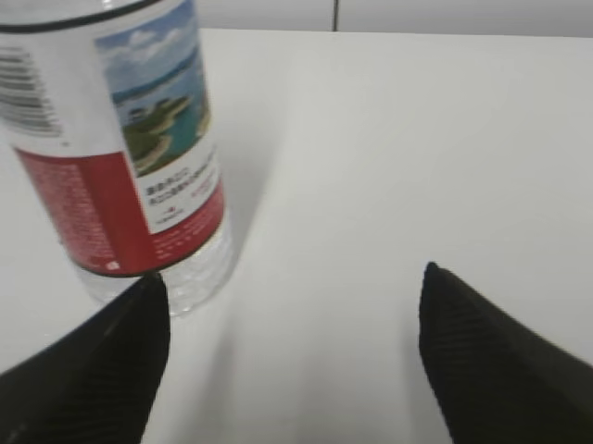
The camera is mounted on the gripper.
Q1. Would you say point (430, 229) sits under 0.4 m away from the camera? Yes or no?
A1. Yes.

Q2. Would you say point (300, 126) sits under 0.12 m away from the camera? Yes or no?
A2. No.

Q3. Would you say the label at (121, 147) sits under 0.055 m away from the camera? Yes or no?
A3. No.

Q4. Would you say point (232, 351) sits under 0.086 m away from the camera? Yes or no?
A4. No.

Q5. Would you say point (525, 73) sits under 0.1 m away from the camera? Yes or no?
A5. No.

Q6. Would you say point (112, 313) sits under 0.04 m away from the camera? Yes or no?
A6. No.

